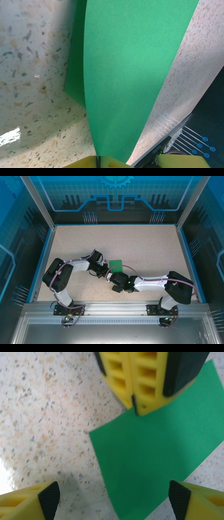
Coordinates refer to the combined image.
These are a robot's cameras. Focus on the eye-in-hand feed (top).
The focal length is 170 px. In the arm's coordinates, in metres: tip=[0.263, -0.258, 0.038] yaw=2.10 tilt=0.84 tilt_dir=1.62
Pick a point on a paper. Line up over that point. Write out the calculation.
Paper: at (130, 72)
Going straight down, the gripper lands at: (66, 133)
Offset right in the image ≈ 0.048 m
Offset up in the image ≈ 0.026 m
Image right, in the arm's axes = (cos(yaw), sin(yaw)) = (cos(2.10), sin(2.10)) = (-0.505, 0.863)
Image up, in the arm's axes = (-sin(yaw), cos(yaw)) = (-0.863, -0.505)
Move = offset right × image right + offset up × image up = 0.048 × (-0.505, 0.863) + 0.026 × (-0.863, -0.505) = (-0.047, 0.028) m
Goal = tip + move = (0.263, -0.258) + (-0.047, 0.028) = (0.216, -0.230) m
Length of the move = √((-0.047)² + 0.028²) = 0.055 m
Lined up to begin with (within 0.02 m)? 0.055 ≥ 0.02, so no
